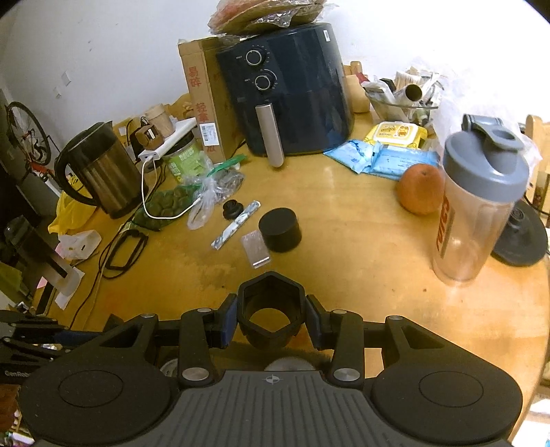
Question: If the dark air fryer rolls and bumps the shaker bottle near 481,199, does the shaker bottle near 481,199 get pushed right or left as the camera sees it?
Answer: Right.

Question: If you stood opposite the camera facing the lens, which side is the kettle on, left or right?
Answer: Right.

Question: If a vertical crop line were drawn between the shaker bottle near 481,199 and the dark air fryer, which side, left or right, should you keep to retain the shaker bottle near 481,199?
Answer: Right.

Question: Dragging the kettle to the right in the image: away from the centre or toward the centre?
Answer: Toward the centre.

